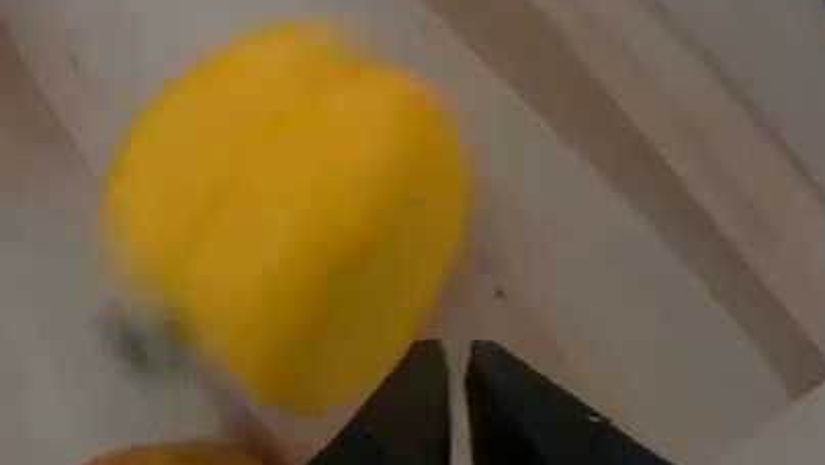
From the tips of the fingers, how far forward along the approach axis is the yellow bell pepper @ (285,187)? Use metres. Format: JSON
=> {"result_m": 0.022}
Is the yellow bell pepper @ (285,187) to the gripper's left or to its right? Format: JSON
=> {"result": "left"}
